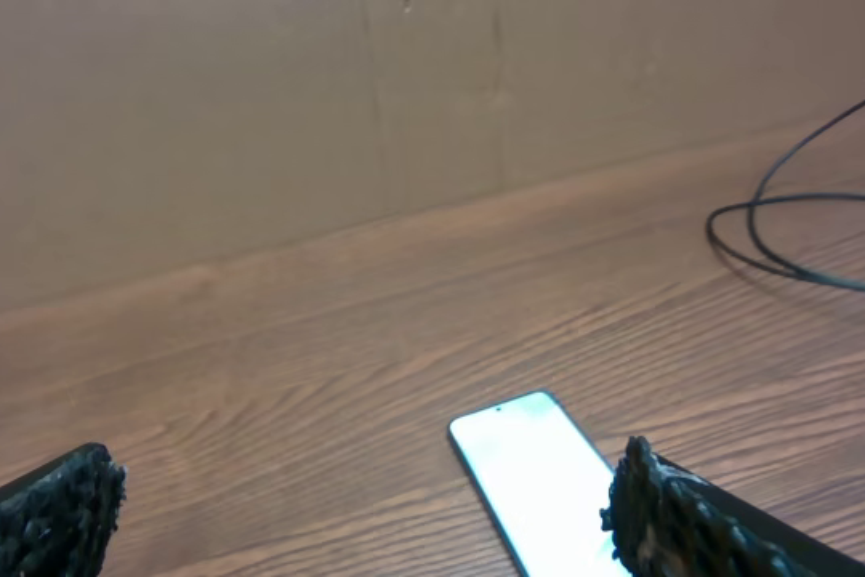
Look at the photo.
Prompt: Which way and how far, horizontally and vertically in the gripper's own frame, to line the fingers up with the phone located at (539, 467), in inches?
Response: 3.8 inches right, 6.2 inches down

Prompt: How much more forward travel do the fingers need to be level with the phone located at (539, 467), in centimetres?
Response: 15.8 centimetres

